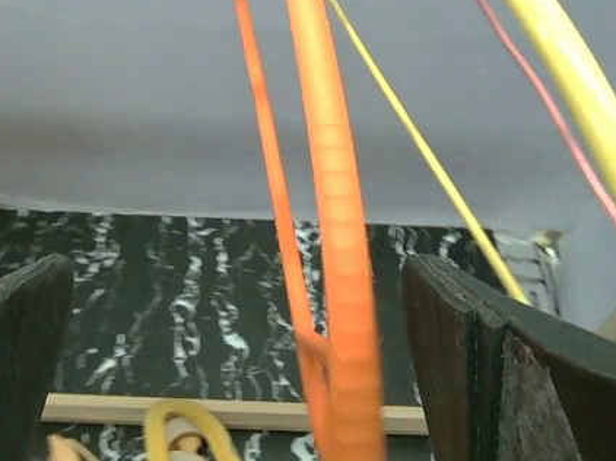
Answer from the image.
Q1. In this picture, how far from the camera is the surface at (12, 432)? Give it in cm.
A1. 11 cm

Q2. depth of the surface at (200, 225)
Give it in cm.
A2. 74 cm

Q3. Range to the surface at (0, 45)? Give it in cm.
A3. 57 cm

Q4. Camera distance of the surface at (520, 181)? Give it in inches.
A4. 28 in

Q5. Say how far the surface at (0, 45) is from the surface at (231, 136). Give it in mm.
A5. 263 mm

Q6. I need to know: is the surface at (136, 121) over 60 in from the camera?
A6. no

